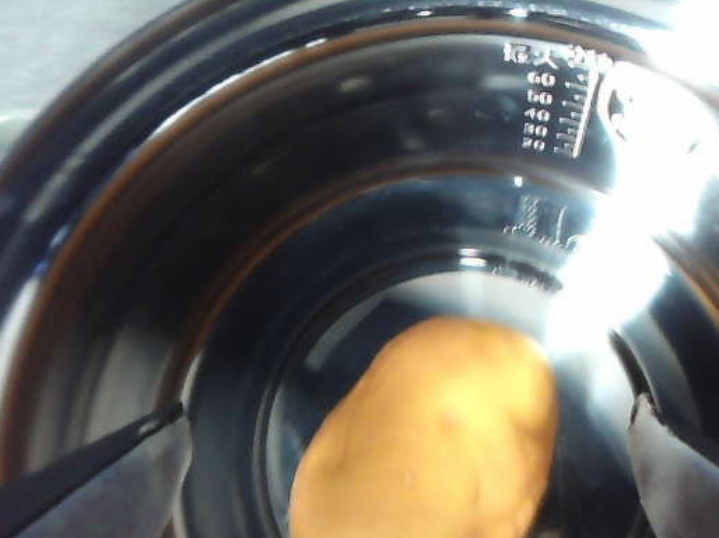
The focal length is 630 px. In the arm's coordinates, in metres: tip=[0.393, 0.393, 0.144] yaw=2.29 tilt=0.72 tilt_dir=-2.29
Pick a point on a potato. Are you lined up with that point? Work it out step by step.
Potato: at (428, 454)
Spot straight below the gripper: (416, 429)
Offset right in the picture ≈ 0.003 m
Offset up in the picture ≈ -0.006 m
Picture right, in the arm's axes = (cos(yaw), sin(yaw)) = (cos(2.29), sin(2.29)) = (-0.659, 0.752)
Picture up, in the arm's axes = (-sin(yaw), cos(yaw)) = (-0.752, -0.659)
Move = offset right · picture right + offset up · picture up = 0.003 · (-0.659, 0.752) + (-0.006) · (-0.752, -0.659) = (0.003, 0.006) m
Goal = tip + move = (0.393, 0.393) + (0.003, 0.006) = (0.396, 0.399) m
Distance to move = √(0.003² + 0.006²) = 0.007 m
Lined up (within 0.02 m)? 0.007 < 0.02, so yes
